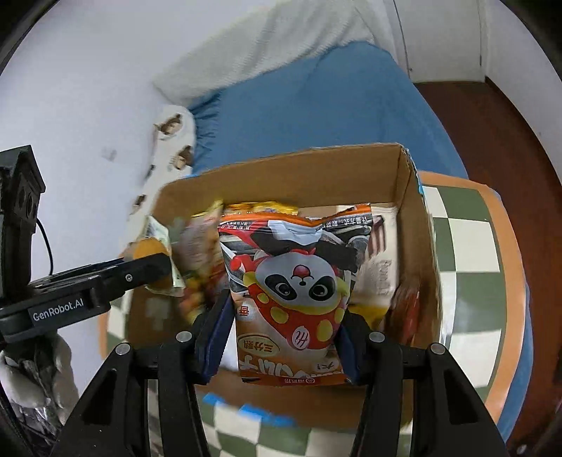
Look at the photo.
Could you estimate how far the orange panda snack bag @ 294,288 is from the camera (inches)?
about 3.7 in
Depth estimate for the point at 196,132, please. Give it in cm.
about 110.3 cm
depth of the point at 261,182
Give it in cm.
about 27.0 cm
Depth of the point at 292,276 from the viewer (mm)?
about 93 mm
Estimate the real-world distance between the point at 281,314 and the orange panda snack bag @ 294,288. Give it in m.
about 0.015 m
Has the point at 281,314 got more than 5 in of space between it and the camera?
nope
